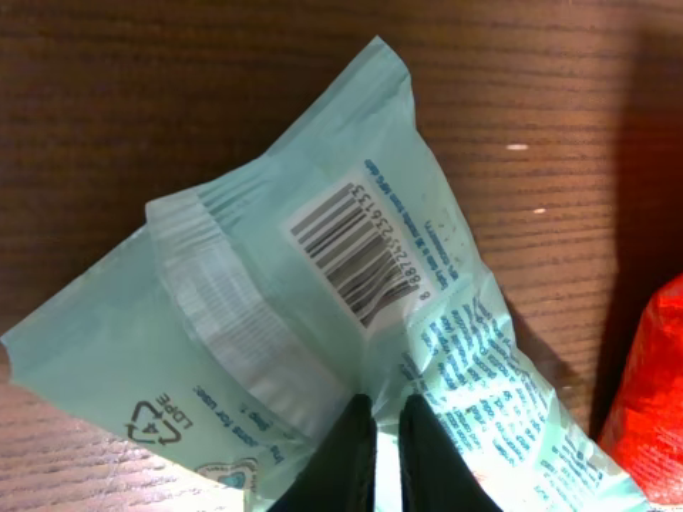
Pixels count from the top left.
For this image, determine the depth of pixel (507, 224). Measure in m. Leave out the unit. 0.109
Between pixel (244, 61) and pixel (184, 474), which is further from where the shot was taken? pixel (184, 474)
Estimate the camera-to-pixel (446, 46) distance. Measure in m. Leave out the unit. 0.093
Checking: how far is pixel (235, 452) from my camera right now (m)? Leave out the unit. 0.101
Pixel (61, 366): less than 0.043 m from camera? nope
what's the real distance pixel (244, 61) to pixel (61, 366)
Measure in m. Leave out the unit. 0.067
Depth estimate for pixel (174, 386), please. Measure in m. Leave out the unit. 0.096
